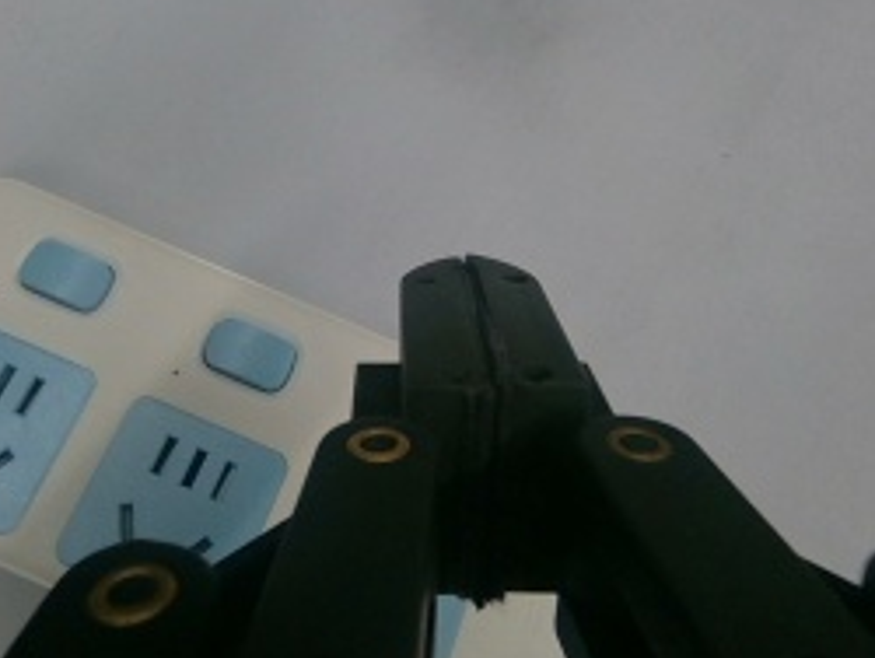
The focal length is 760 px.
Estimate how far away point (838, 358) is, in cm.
20.6
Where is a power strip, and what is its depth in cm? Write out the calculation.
Pixel: (78, 397)
Endpoints: (17, 573), (159, 241)
Size in pixels = √((159 − 17)² + (573 − 241)²) = 361 px
True size ≈ 6.9 cm
Depth = focal length × true size ÷ size in pixels = 760 × 6.9 ÷ 361 = 14.5 cm
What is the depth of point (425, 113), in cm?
21.7
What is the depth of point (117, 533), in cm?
14.4
